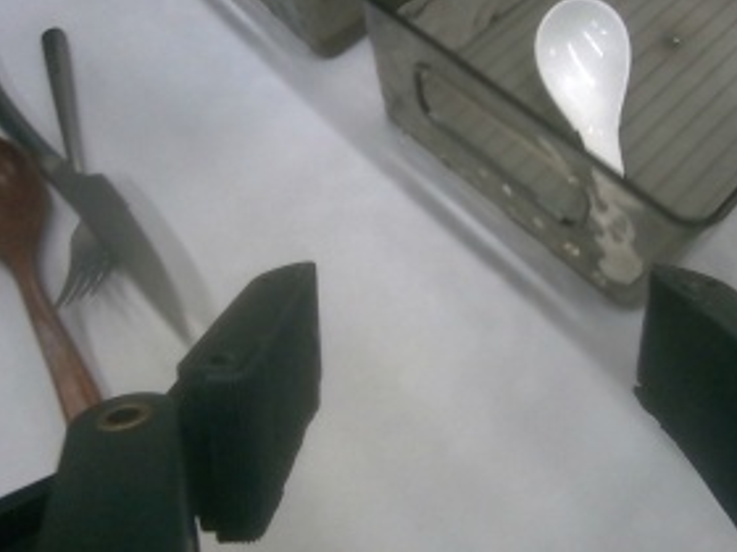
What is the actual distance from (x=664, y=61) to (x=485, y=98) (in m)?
0.136

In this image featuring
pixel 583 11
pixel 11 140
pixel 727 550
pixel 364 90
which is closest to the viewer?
pixel 727 550

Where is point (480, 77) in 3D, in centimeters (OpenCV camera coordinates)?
(3.7, -6.5, 18.2)

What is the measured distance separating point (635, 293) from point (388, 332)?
0.098 meters

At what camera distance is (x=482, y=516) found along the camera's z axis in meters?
0.202

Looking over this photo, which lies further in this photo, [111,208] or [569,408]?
[111,208]

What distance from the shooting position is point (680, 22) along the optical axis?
0.269 m

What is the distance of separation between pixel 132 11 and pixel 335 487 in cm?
28.3

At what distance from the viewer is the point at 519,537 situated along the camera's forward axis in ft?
0.648

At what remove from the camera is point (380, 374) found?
0.228 m

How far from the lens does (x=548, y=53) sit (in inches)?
9.99

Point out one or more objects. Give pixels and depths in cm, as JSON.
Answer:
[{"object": "white spoon", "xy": [588, 59], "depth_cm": 24.8}]

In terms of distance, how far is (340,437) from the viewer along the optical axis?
222mm

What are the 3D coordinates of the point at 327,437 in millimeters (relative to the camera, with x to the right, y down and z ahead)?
(-15, 62, 222)

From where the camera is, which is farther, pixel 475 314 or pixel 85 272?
pixel 85 272

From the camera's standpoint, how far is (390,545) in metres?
0.204

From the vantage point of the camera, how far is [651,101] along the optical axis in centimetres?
25.4
